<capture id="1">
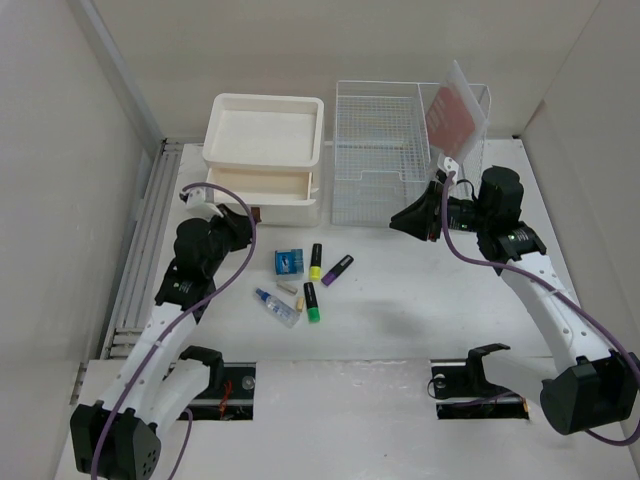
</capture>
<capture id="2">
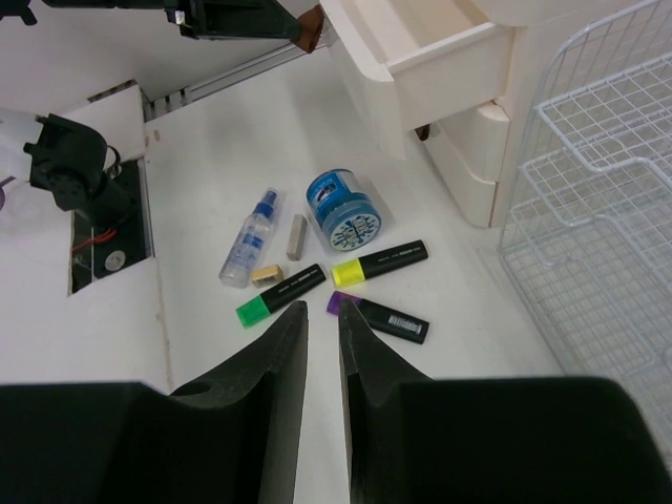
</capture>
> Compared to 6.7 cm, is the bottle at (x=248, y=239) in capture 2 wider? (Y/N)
N
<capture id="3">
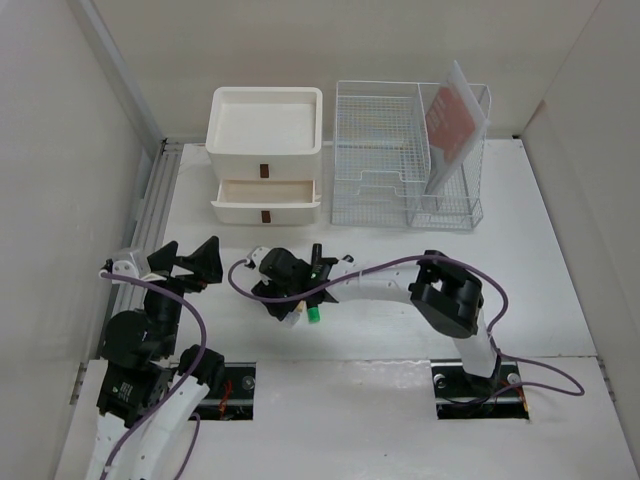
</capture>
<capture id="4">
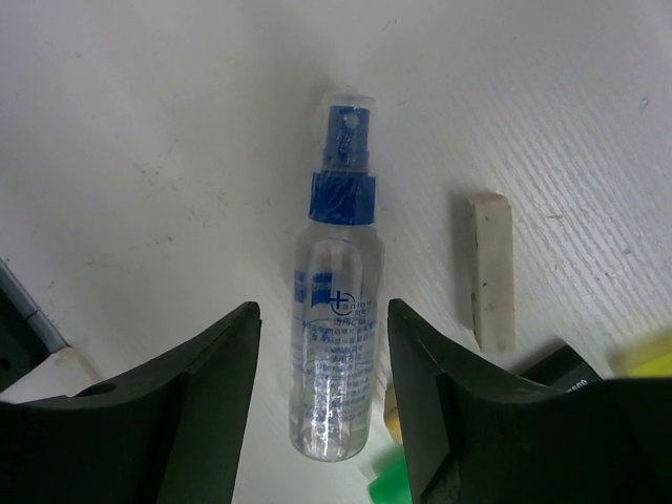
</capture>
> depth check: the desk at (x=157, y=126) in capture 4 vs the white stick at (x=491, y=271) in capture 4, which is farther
The desk is the farther one.
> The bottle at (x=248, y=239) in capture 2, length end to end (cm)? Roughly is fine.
It comes to about 13 cm.
